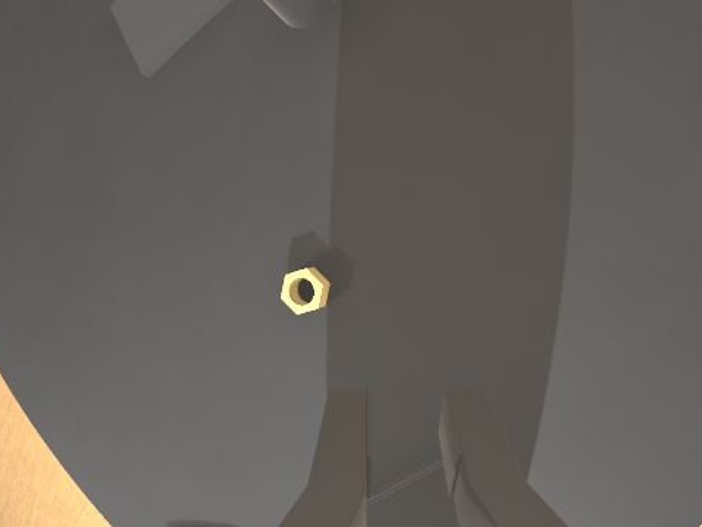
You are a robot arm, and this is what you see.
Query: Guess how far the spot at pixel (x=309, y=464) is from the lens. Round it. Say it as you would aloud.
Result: nine inches
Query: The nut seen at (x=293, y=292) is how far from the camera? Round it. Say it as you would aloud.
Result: eight inches
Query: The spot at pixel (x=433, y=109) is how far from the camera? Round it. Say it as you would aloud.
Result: eight inches
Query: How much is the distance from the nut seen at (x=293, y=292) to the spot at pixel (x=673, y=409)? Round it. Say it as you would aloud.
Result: eight inches
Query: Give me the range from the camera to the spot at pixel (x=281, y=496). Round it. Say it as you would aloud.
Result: nine inches
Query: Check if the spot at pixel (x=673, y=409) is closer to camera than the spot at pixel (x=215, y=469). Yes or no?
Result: yes
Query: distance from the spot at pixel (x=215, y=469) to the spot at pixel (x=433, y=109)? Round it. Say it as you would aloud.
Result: nine inches
